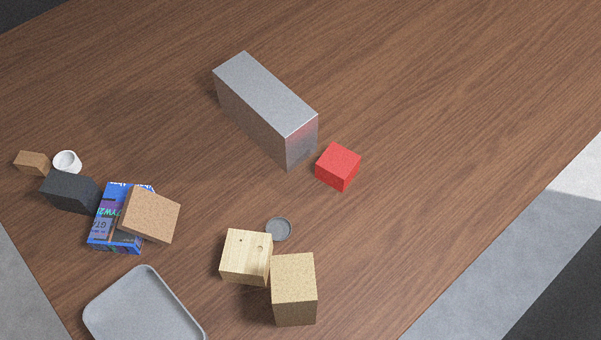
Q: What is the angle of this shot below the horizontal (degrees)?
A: 60
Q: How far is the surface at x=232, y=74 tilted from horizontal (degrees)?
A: 0
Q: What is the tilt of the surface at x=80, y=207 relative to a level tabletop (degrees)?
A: 90
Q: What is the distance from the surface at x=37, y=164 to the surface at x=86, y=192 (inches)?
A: 6
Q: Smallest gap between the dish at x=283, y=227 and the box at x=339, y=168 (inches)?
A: 4
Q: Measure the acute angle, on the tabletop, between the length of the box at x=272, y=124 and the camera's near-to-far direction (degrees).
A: 41
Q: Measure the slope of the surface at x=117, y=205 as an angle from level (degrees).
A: 0
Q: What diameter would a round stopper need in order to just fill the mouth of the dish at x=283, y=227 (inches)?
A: 2
